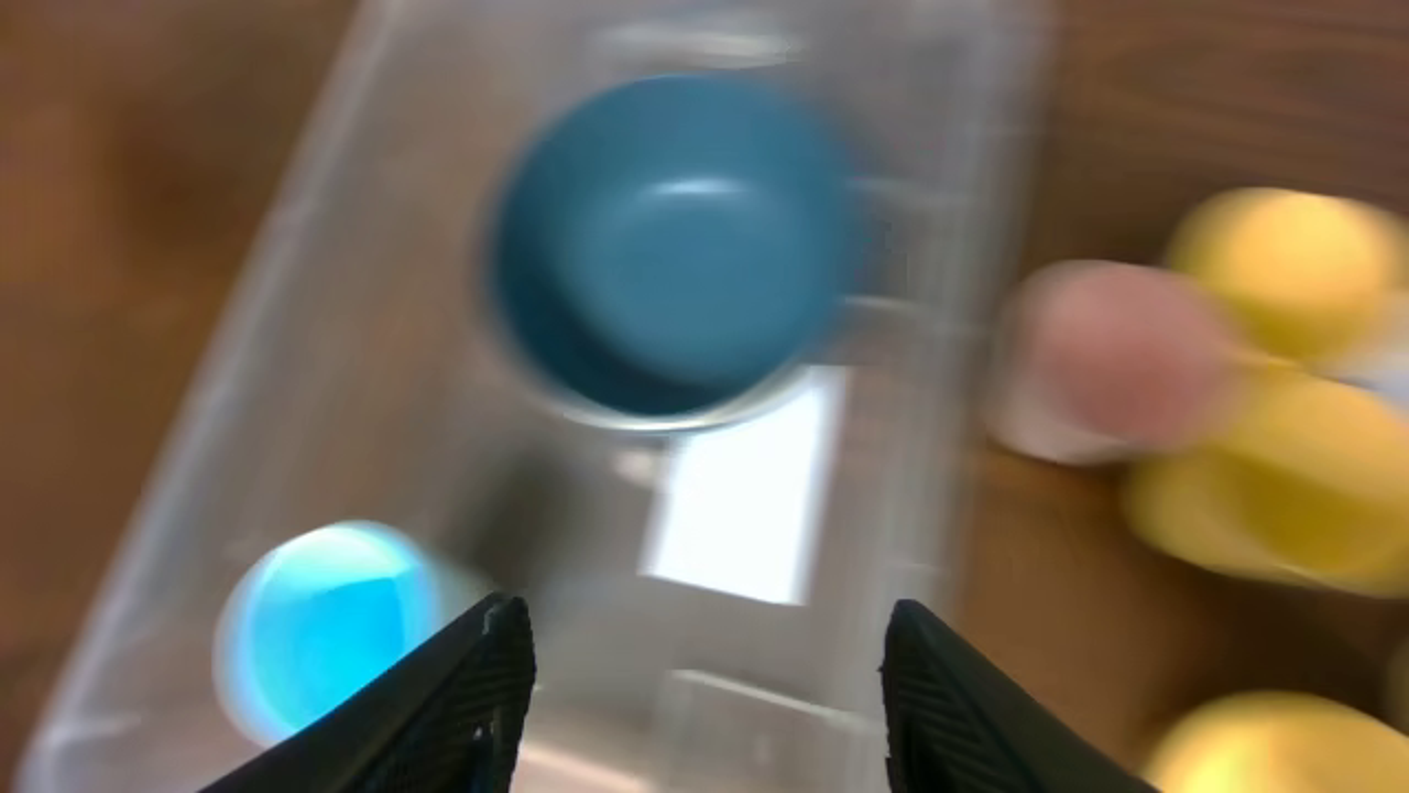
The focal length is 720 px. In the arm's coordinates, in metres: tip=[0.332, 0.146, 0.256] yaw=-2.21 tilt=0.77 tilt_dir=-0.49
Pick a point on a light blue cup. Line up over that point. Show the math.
Light blue cup: at (344, 595)
Where the gripper would land: (780, 643)
Offset right in the picture ≈ -0.161 m
Offset up in the picture ≈ 0.017 m
Picture right, in the arm's axes = (cos(yaw), sin(yaw)) = (cos(-2.21), sin(-2.21)) = (-0.597, -0.803)
Picture up, in the arm's axes = (-sin(yaw), cos(yaw)) = (0.803, -0.597)
Move = offset right × picture right + offset up × picture up = -0.161 × (-0.597, -0.803) + 0.017 × (0.803, -0.597) = (0.110, 0.119) m
New position = tip + move = (0.332, 0.146) + (0.110, 0.119) = (0.442, 0.265) m
Distance to move = √(0.110² + 0.119²) = 0.162 m
Already lined up (within 0.02 m)? 0.162 ≥ 0.02, so no
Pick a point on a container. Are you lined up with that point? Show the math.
Container: at (359, 417)
Where the gripper would land: (780, 643)
Offset right in the picture ≈ -0.234 m
Offset up in the picture ≈ 0.121 m
Picture right, in the arm's axes = (cos(yaw), sin(yaw)) = (cos(-2.21), sin(-2.21)) = (-0.597, -0.803)
Picture up, in the arm's axes = (-sin(yaw), cos(yaw)) = (0.803, -0.597)
Move = offset right × picture right + offset up × picture up = -0.234 × (-0.597, -0.803) + 0.121 × (0.803, -0.597) = (0.237, 0.116) m
New position = tip + move = (0.332, 0.146) + (0.237, 0.116) = (0.569, 0.262) m
Distance to move = √(0.237² + 0.116²) = 0.264 m
Lined up (within 0.02 m)? 0.264 ≥ 0.02, so no
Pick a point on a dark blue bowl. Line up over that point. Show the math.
Dark blue bowl: at (676, 245)
Where the gripper would land: (780, 643)
Offset right in the picture ≈ -0.047 m
Offset up in the picture ≈ 0.201 m
Picture right, in the arm's axes = (cos(yaw), sin(yaw)) = (cos(-2.21), sin(-2.21)) = (-0.597, -0.803)
Picture up, in the arm's axes = (-sin(yaw), cos(yaw)) = (0.803, -0.597)
Move = offset right × picture right + offset up × picture up = -0.047 × (-0.597, -0.803) + 0.201 × (0.803, -0.597) = (0.189, -0.082) m
New position = tip + move = (0.332, 0.146) + (0.189, -0.082) = (0.521, 0.064) m
Distance to move = √(0.189² + (-0.082)²) = 0.206 m
Already lined up (within 0.02 m)? 0.206 ≥ 0.02, so no
